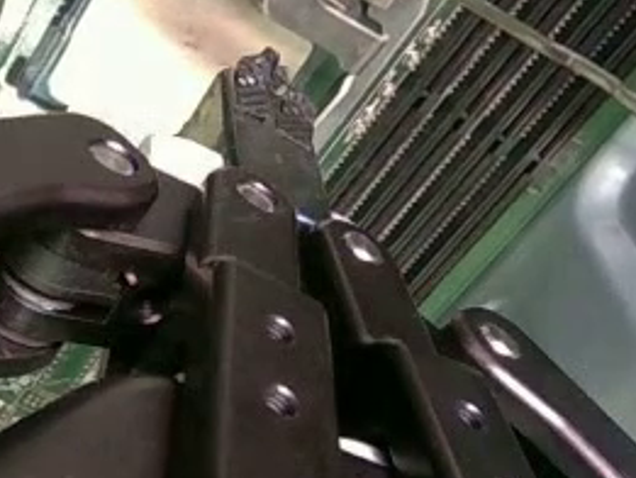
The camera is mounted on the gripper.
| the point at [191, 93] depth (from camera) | 0.191m. |
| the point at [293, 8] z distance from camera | 0.175m. |
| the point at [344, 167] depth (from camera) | 0.213m. |
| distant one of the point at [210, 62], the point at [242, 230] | The point at [210, 62]. |
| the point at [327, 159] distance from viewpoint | 0.212m. |
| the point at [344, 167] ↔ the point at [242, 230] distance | 0.099m. |
